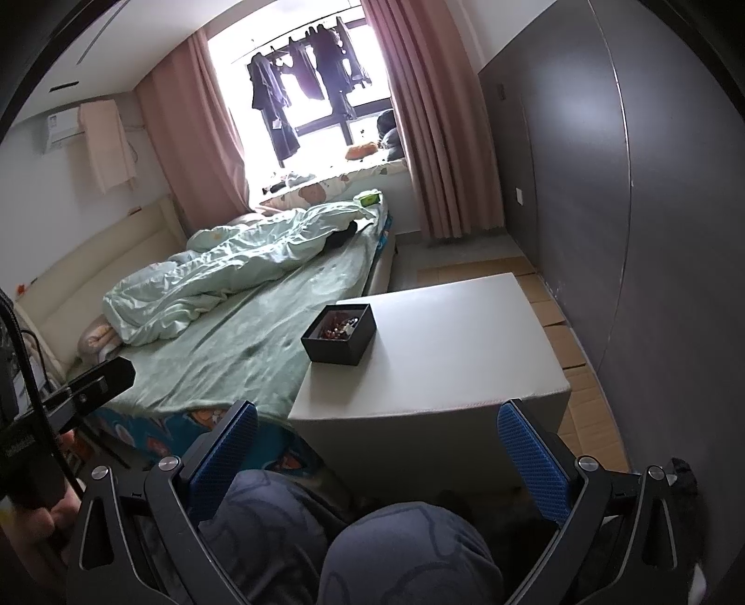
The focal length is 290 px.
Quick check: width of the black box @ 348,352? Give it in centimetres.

approximately 13.7 cm

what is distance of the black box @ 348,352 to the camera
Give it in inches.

approximately 19.6 in

